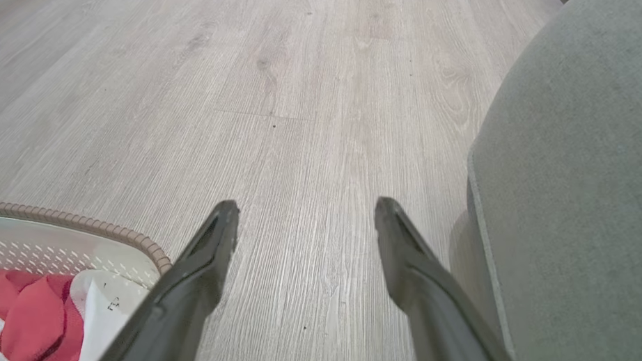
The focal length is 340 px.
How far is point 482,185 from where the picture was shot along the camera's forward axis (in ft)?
1.172

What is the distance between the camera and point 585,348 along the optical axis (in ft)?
0.679

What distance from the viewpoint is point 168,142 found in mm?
557

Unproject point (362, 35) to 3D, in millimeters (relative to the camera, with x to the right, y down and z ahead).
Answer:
(98, -342, 803)

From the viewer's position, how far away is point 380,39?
2.620 ft

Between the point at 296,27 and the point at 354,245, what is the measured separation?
0.580 meters

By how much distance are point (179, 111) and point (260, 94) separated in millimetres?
151

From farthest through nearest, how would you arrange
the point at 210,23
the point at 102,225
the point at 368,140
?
1. the point at 210,23
2. the point at 368,140
3. the point at 102,225

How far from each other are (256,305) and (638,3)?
422 mm

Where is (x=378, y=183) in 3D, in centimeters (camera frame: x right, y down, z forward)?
(8.5, 0.5, 52.8)

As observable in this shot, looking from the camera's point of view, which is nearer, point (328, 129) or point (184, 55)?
point (328, 129)

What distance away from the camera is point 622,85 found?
0.203m

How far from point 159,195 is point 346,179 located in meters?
0.274

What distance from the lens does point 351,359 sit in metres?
0.379

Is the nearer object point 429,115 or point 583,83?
point 583,83

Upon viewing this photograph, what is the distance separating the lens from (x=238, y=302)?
410 millimetres

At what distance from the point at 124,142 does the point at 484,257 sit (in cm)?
53.7

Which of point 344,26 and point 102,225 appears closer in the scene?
point 102,225

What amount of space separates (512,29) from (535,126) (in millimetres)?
734

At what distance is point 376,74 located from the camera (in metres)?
0.707

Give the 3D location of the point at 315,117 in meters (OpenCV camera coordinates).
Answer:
(-0.010, -0.110, 0.612)

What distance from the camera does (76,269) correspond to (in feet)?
1.072

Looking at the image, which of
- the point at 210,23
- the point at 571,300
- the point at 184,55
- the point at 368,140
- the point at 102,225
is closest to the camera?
the point at 571,300
